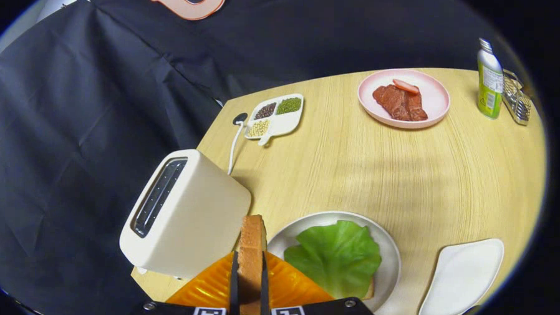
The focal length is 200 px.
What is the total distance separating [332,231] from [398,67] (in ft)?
1.910

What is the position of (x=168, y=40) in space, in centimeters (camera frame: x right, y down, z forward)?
(-46.4, -62.1, 67.0)

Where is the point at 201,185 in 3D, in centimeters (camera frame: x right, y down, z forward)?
(-11.0, 4.5, 26.8)

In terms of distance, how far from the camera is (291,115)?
487 millimetres

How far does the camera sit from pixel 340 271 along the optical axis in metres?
0.209

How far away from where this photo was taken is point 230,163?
490 millimetres

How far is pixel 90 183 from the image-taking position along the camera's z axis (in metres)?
0.570

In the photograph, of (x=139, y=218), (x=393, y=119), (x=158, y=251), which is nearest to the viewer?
(x=158, y=251)

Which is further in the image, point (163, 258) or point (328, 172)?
point (328, 172)

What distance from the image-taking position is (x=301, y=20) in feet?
1.581

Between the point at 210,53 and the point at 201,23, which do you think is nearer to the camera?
the point at 201,23

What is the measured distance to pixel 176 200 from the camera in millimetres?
234

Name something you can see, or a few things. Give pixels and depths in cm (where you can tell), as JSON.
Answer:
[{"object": "bottle", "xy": [489, 80]}, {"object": "bread slice", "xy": [252, 249], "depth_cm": 12.9}, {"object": "white plate", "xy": [394, 256], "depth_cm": 19.1}]

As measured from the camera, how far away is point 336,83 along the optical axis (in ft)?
1.701

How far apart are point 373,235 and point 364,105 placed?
29.9 cm

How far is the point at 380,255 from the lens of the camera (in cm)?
20.7

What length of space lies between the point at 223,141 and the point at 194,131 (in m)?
0.466

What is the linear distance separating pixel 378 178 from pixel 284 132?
24.1 centimetres
